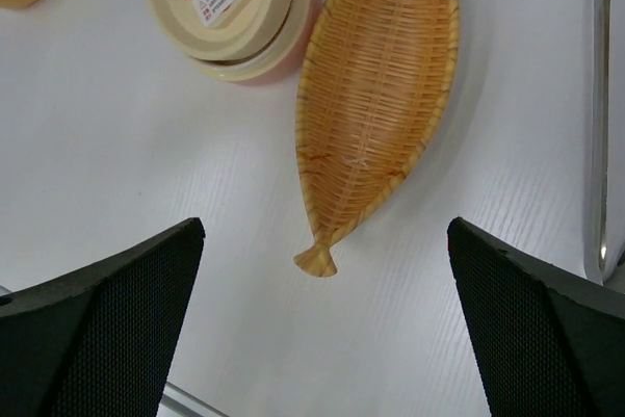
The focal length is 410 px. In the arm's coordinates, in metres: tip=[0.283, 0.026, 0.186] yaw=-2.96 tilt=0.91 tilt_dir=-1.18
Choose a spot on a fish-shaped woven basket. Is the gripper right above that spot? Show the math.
Fish-shaped woven basket: at (382, 50)
Where the gripper would land: (375, 202)
Error right in the picture ≈ 0.002 m
Error up in the picture ≈ 0.114 m
Picture right, in the arm's axes = (cos(yaw), sin(yaw)) = (cos(-2.96), sin(-2.96)) = (-0.984, -0.181)
Picture up, in the arm's axes = (-sin(yaw), cos(yaw)) = (0.181, -0.984)
Move = error right · picture right + error up · picture up = 0.002 · (-0.984, -0.181) + 0.114 · (0.181, -0.984) = (0.019, -0.113) m
Target = tip + move = (0.283, 0.026) + (0.019, -0.113) = (0.302, -0.087) m
Distance to move = √(0.019² + (-0.113)²) = 0.115 m
Lined up (within 0.02 m)? 0.115 ≥ 0.02, so no
